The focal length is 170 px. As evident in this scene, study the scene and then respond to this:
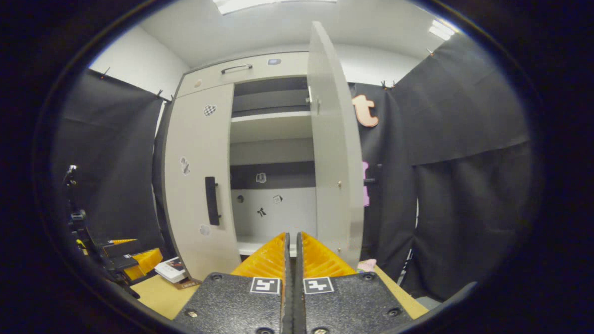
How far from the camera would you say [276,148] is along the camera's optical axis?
2.192 ft

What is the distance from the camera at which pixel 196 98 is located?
17.03 inches

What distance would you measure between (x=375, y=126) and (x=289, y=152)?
2.328 ft

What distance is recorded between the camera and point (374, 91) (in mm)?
1024

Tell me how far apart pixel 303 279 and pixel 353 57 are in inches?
64.83

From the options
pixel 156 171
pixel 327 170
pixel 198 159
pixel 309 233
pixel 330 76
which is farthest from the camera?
pixel 156 171

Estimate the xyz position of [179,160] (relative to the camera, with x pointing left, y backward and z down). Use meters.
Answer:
(0.366, -0.404, -0.025)

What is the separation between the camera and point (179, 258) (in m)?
0.388

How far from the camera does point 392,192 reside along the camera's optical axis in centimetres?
94.9

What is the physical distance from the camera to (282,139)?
26.01 inches

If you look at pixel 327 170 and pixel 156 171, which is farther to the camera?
pixel 156 171

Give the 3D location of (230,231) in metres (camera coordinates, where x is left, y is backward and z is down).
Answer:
(0.188, -0.395, 0.207)

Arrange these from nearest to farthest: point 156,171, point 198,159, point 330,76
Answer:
point 330,76 → point 198,159 → point 156,171

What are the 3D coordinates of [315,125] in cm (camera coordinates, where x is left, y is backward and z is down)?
(-4.4, -35.7, -10.9)

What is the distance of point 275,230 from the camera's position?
645 millimetres

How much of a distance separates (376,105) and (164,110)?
5.441ft

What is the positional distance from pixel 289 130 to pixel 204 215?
42.3 centimetres

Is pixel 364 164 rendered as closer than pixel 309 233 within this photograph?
No

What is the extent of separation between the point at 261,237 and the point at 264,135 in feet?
1.601

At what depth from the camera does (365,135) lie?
100.5 centimetres

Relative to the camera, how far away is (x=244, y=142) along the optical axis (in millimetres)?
674

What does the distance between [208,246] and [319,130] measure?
0.496 meters

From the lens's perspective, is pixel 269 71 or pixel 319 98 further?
pixel 269 71
